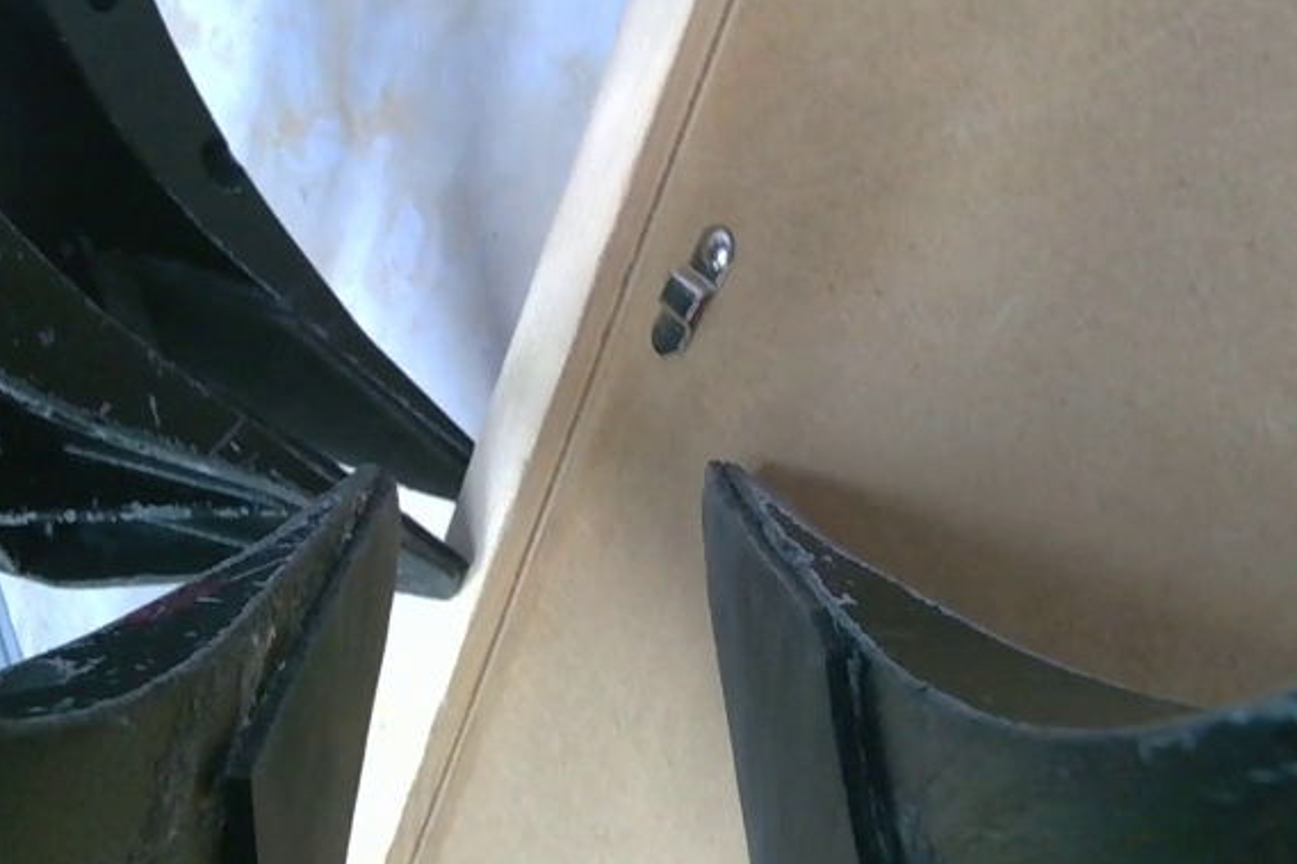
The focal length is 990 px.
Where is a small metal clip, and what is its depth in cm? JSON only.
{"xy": [694, 283], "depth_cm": 15.7}
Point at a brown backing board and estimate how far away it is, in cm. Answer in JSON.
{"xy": [1111, 149], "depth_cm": 11.5}
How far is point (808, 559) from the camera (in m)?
0.104
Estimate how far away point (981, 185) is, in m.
0.125
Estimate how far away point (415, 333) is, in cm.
23.2
